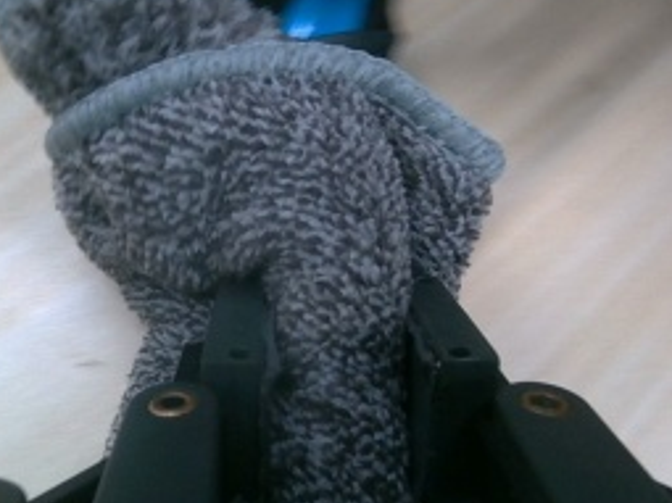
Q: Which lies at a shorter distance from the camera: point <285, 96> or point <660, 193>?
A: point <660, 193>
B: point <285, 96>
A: B
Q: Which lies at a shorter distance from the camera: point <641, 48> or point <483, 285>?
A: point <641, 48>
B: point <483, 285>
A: B
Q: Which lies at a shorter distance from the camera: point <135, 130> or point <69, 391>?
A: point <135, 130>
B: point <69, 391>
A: A
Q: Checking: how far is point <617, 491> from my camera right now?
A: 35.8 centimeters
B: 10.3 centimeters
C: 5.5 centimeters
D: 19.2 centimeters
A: C
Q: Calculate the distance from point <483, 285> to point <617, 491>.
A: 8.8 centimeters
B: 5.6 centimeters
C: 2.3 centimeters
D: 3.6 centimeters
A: A
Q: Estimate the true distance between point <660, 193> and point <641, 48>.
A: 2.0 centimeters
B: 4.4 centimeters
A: B
